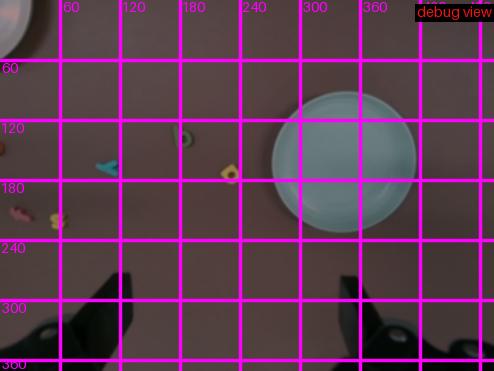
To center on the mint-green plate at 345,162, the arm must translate right.
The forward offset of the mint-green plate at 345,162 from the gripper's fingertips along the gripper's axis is 35 centimetres.
